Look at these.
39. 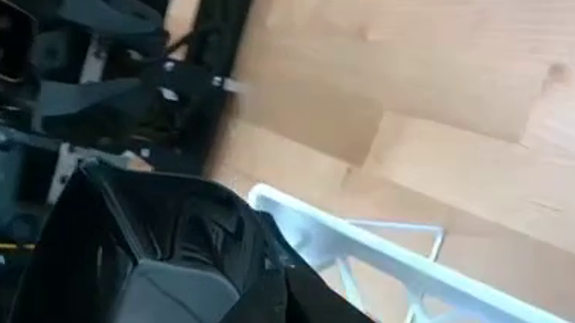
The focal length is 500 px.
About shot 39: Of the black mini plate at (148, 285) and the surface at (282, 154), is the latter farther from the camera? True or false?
True
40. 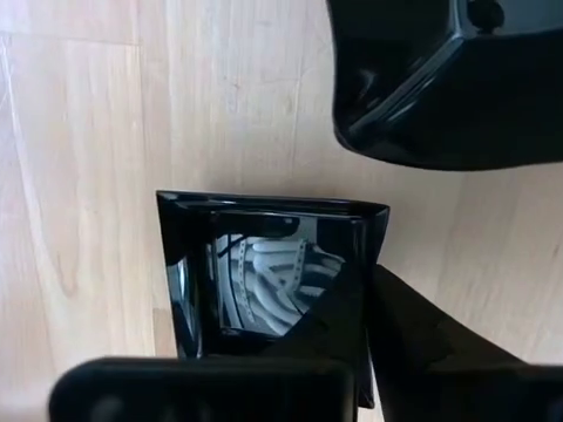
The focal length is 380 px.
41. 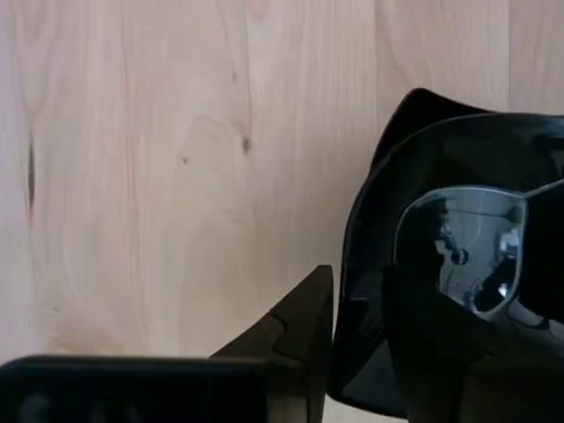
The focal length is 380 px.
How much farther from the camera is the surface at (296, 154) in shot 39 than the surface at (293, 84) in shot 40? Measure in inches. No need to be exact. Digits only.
13
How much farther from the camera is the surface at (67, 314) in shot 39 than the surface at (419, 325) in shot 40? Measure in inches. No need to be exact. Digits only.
3
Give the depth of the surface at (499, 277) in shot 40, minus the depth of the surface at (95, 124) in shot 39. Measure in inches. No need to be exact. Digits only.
-7
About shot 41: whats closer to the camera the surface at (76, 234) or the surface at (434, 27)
surface at (434, 27)
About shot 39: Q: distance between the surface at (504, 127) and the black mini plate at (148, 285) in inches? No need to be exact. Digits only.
10
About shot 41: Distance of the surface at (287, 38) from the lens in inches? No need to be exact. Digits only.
6
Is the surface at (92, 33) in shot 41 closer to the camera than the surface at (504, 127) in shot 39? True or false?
True
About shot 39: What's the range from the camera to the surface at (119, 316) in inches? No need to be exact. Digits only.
6
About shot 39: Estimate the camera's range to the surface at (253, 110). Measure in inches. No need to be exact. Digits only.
19
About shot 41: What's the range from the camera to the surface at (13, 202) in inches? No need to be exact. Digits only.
6
